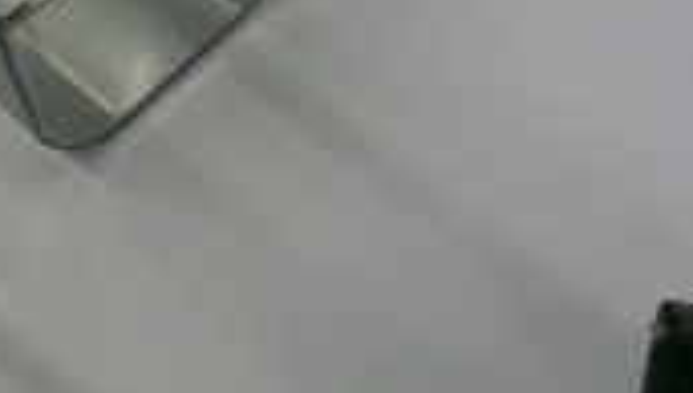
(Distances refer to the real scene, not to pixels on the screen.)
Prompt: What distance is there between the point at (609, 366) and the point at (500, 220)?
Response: approx. 2.9 centimetres

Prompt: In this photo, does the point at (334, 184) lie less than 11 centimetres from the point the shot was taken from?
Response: no

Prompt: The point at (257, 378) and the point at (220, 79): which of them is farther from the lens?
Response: the point at (220, 79)

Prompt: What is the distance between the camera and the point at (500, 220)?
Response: approx. 15.7 centimetres

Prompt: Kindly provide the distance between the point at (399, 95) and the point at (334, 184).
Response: approx. 2.2 centimetres

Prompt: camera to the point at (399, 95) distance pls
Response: approx. 16.6 centimetres

